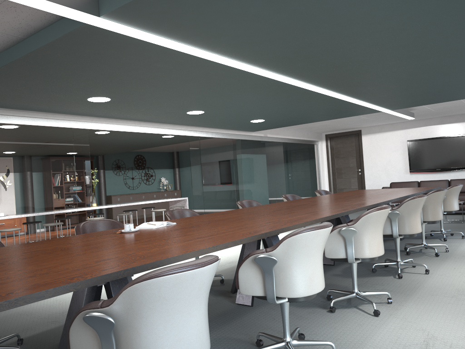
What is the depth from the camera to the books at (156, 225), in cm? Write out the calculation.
Opposite edges: (138, 225), (176, 224)
Real size parallel to the image plane ≈ 29.4 cm
Apparent size = sqrt((176 - 138)^2 + (225 - 224)^2) = 38 px
Focal length ≈ 400 px
Distance from the camera = focal length * real size / apparent size = 400 * 29.4 / 38 = 309.5 cm
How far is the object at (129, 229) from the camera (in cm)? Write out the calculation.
Opposite edges: (118, 231), (139, 229)
Real size parallel to the image plane ≈ 14.6 cm
Apparent size = sqrt((139 - 118)^2 + (231 - 229)^2) = 21 px
Distance from the camera = focal length * real size / apparent size = 400 * 14.6 / 21 = 278.1 cm
